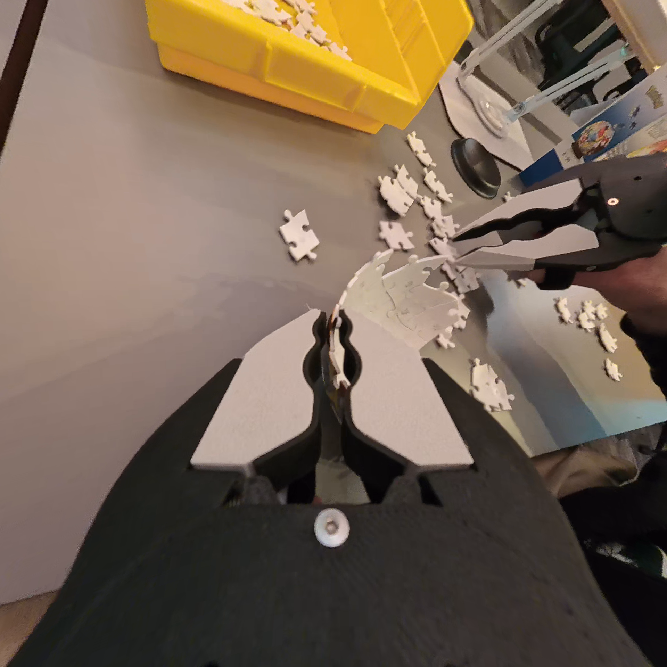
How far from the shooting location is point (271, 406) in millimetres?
77

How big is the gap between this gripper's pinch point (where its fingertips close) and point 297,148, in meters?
0.168

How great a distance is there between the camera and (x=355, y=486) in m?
0.171

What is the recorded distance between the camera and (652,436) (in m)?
1.992

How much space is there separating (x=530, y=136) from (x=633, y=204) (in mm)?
454

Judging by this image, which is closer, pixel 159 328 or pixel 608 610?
pixel 608 610

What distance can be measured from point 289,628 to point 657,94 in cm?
56.8

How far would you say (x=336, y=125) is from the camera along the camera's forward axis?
261 millimetres

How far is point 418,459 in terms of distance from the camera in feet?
0.209

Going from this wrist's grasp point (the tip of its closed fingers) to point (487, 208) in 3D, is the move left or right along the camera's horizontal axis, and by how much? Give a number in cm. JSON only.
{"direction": "right", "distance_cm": 19.9}

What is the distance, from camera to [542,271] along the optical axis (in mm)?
252

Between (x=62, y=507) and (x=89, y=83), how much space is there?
222mm

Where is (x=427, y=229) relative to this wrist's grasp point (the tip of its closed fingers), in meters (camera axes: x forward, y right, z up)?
(0.141, 0.095, 0.095)

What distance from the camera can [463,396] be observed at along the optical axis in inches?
3.15

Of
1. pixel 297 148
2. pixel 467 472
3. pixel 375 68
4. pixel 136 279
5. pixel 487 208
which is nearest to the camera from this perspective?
pixel 467 472

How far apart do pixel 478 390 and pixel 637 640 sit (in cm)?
15.9

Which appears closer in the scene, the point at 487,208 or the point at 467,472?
the point at 467,472

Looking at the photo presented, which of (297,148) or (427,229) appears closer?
(297,148)

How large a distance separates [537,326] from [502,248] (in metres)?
0.149

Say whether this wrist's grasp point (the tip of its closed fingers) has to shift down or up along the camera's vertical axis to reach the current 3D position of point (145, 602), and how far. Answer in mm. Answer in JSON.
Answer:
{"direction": "down", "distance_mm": 49}

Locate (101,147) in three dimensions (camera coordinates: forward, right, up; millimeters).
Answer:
(156, -129, 104)

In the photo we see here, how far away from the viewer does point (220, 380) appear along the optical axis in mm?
85

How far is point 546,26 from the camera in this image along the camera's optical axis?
214.5cm

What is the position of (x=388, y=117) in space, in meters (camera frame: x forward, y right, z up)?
(0.247, 0.049, 0.190)

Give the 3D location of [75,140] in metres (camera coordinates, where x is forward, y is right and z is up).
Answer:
(0.150, -0.139, 0.104)

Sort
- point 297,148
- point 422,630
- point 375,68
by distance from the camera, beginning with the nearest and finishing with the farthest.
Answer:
point 422,630 < point 297,148 < point 375,68

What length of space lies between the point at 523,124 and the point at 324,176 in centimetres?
54.2
